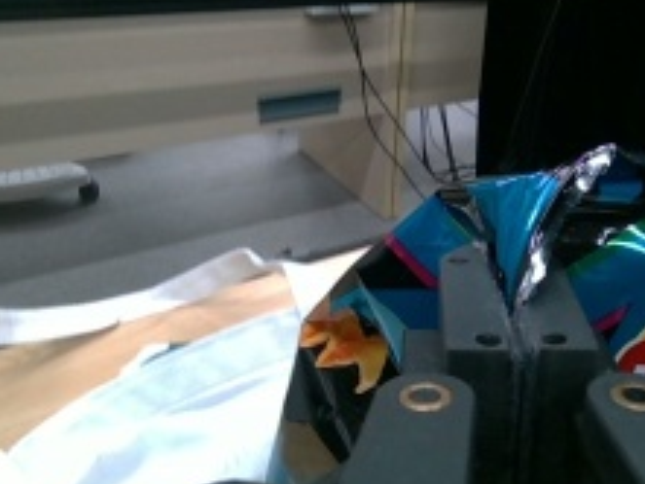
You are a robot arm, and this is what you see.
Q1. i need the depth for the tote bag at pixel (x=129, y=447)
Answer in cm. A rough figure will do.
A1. Approximately 33 centimetres

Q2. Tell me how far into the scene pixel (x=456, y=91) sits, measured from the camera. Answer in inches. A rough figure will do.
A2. Approximately 67 inches

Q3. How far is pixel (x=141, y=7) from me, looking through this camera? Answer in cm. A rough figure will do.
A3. Approximately 101 centimetres

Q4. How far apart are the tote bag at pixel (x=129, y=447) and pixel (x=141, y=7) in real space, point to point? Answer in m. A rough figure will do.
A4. Approximately 0.84 metres

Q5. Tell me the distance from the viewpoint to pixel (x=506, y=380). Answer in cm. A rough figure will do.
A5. Approximately 8 centimetres

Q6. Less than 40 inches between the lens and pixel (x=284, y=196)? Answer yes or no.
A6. No

